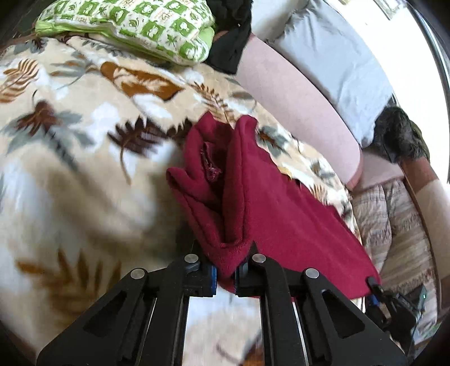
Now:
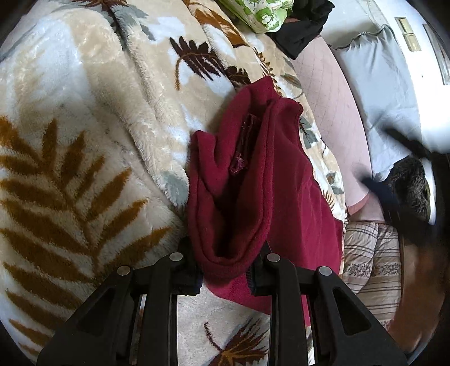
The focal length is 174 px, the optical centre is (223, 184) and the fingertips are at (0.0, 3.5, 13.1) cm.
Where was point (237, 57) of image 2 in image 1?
[173, 112]
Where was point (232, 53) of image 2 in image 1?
[167, 113]
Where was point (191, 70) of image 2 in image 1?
[135, 157]
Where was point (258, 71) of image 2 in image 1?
[200, 111]
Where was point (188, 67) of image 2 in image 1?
[131, 154]
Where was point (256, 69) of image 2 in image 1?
[197, 110]
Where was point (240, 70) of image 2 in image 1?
[179, 126]
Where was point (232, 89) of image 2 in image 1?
[177, 149]
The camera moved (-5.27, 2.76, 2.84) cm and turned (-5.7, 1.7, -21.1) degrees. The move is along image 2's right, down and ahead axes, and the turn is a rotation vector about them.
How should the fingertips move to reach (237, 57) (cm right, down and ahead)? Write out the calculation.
Match in image 1: (173, 112)
Lens distortion: too large to triangulate
Depth ≈ 20.3 cm
Right of the camera ≈ 2.1 cm
Down from the camera ≈ -18.5 cm
From the fingertips = (right, down, depth) - fingertips = (2.1, -18.5, 20.3) - (0.0, 3.5, 13.1) = (2.1, -22.0, 7.2) cm
Between the fingers? no
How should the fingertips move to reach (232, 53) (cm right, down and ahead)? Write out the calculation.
Match in image 1: (167, 113)
Lens distortion: too large to triangulate
Depth ≈ 18.4 cm
Right of the camera ≈ 1.2 cm
Down from the camera ≈ -17.5 cm
From the fingertips = (right, down, depth) - fingertips = (1.2, -17.5, 18.4) - (0.0, 3.5, 13.1) = (1.2, -21.0, 5.3) cm
Between the fingers? no
